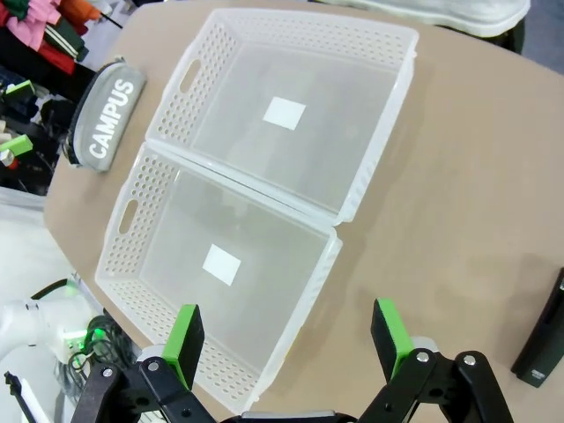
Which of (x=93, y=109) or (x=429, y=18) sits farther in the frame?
(x=93, y=109)

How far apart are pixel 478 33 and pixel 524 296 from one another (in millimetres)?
416

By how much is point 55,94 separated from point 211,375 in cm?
173.5

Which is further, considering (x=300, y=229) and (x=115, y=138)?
(x=115, y=138)

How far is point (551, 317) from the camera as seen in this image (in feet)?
0.724

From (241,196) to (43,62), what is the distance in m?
1.525

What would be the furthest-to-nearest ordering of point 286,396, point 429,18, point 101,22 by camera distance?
point 101,22 → point 429,18 → point 286,396

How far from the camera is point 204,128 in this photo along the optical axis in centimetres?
44.3

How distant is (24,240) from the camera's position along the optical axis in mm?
1316

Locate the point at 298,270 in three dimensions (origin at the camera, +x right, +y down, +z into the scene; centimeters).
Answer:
(1.7, 5.9, 35.2)

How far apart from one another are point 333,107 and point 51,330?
0.759 meters

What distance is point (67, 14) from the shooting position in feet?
3.593

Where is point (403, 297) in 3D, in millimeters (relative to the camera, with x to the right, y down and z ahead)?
(123, 82, 303)

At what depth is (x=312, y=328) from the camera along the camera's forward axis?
0.337m

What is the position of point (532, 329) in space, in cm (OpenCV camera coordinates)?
(25.4, 11.4, 23.8)

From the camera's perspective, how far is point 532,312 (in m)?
0.241

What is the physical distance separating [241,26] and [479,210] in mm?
385

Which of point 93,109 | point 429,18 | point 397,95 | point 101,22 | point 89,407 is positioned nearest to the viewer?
point 89,407

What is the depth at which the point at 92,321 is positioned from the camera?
65.5cm

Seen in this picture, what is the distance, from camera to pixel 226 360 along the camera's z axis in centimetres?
36.1

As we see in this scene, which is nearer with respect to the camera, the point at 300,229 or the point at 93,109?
the point at 300,229

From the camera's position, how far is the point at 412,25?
1.092 feet

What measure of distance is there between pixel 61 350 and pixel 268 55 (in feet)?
2.617
